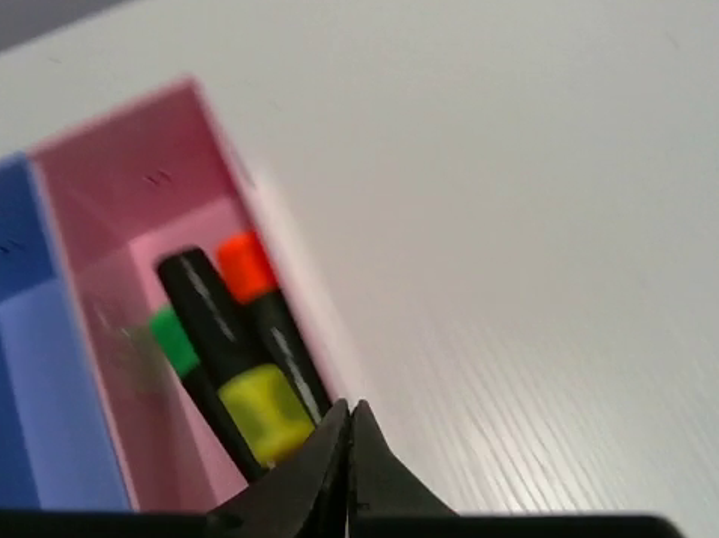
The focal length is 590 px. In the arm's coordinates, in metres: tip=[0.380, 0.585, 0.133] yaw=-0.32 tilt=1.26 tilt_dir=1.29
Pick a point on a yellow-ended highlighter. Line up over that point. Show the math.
Yellow-ended highlighter: at (260, 400)
Spot straight below the gripper: (389, 481)
Gap right in the picture ~ -0.047 m
Gap up in the picture ~ 0.027 m
Picture right, in the arm's axes = (cos(yaw), sin(yaw)) = (cos(-0.32), sin(-0.32)) = (0.949, -0.315)
Picture up, in the arm's axes = (-sin(yaw), cos(yaw)) = (0.315, 0.949)
Move = gap right * picture right + gap up * picture up = -0.047 * (0.949, -0.315) + 0.027 * (0.315, 0.949) = (-0.036, 0.040) m
New position = tip + move = (0.380, 0.585) + (-0.036, 0.040) = (0.344, 0.625) m
Length of the move = sqrt((-0.036)**2 + 0.040**2) = 0.054 m
Lined up before moving (within 0.02 m)? 0.054 >= 0.02, so no
